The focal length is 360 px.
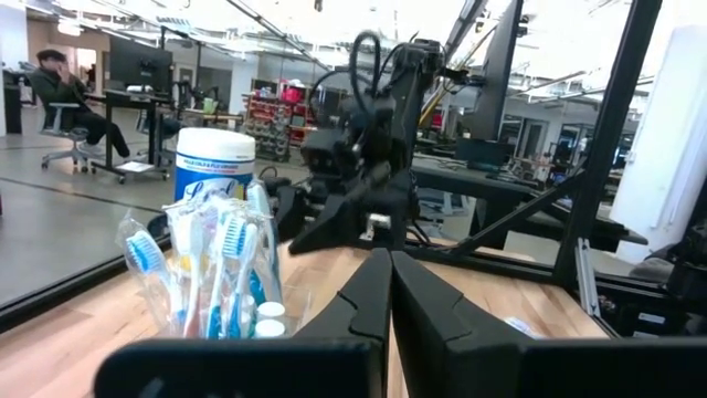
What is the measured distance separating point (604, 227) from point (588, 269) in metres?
0.239

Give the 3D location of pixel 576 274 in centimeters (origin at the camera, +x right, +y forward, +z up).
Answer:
(37.2, 60.1, -12.3)

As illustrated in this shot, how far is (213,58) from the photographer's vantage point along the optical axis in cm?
430.6

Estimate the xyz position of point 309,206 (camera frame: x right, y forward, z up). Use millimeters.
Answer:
(-47, 359, -4)

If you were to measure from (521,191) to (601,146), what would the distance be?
0.224 m

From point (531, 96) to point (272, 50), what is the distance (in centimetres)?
294.0

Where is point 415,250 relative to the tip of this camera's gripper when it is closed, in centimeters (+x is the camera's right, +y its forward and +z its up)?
(9.2, 50.9, -6.4)

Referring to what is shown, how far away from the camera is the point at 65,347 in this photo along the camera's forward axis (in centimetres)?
31.9

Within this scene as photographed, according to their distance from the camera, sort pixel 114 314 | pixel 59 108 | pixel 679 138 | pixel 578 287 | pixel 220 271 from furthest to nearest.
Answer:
1. pixel 59 108
2. pixel 679 138
3. pixel 578 287
4. pixel 114 314
5. pixel 220 271

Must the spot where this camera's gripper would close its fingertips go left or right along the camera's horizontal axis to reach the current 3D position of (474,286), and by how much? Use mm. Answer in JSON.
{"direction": "right", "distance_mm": 167}

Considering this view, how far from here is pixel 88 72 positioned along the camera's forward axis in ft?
12.333

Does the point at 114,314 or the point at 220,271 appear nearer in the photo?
the point at 220,271

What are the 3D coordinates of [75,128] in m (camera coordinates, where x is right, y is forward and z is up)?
(-2.650, 3.337, 0.690)

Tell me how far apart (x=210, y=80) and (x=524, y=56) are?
3533 mm

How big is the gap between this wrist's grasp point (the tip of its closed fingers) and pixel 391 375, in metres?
0.271

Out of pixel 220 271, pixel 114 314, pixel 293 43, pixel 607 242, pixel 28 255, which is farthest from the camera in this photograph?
pixel 293 43

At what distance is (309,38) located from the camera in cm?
417.6

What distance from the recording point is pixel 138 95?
3.426m

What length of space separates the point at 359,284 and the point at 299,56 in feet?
14.857

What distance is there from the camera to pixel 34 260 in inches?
71.65

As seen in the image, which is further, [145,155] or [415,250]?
[145,155]

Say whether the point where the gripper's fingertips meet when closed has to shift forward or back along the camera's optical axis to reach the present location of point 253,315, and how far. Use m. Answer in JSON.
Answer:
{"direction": "forward", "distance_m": 0.165}

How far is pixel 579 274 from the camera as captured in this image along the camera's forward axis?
58.7cm

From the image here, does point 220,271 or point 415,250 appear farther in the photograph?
point 415,250

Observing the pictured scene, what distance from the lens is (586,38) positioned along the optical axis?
3317 millimetres

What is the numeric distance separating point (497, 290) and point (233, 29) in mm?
4582

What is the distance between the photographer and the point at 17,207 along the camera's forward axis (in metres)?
2.358
